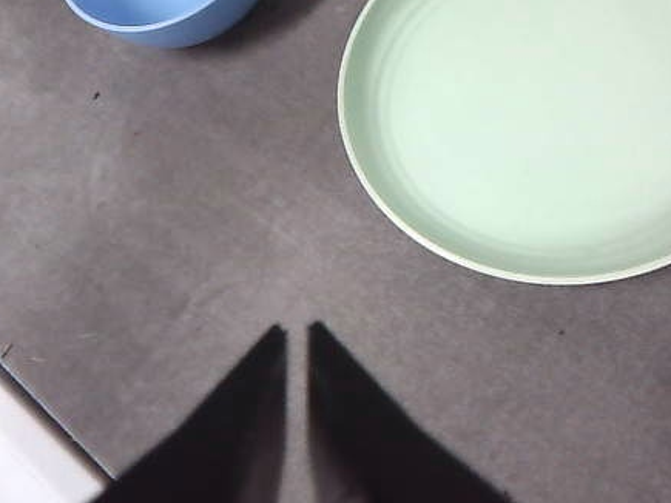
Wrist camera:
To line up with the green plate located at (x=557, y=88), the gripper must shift right.
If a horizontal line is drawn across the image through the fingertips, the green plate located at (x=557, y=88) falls above it.
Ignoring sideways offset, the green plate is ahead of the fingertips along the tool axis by 9.0 inches.
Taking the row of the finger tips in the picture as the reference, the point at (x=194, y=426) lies below it.
